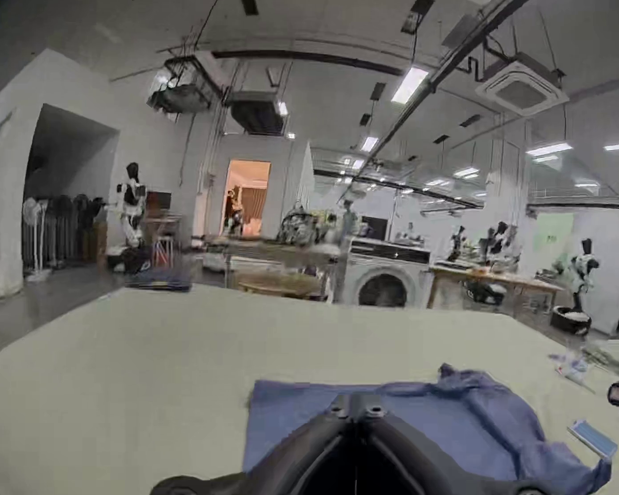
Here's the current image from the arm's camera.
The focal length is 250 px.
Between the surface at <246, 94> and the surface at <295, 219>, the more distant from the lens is the surface at <246, 94>.
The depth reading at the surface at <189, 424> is 34 cm.
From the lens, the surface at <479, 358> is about 65 cm away.
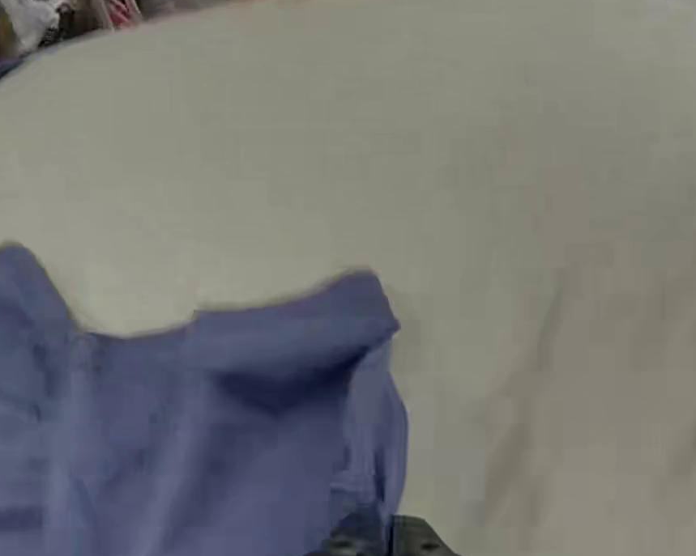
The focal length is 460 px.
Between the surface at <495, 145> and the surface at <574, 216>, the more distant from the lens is the surface at <495, 145>.
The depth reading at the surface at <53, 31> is 285 cm.
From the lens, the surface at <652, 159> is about 28 cm away.
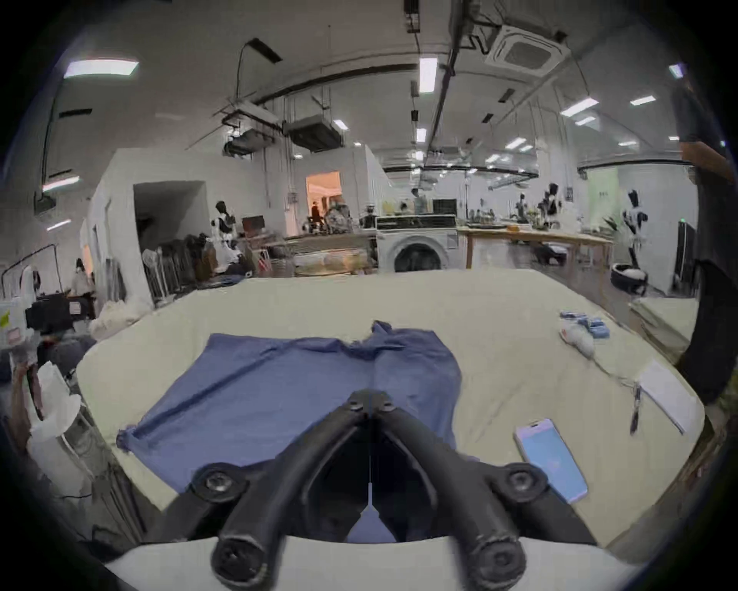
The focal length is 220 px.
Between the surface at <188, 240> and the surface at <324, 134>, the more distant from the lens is the surface at <324, 134>.
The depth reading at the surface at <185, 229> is 420 cm.
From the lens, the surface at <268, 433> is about 29 cm away.
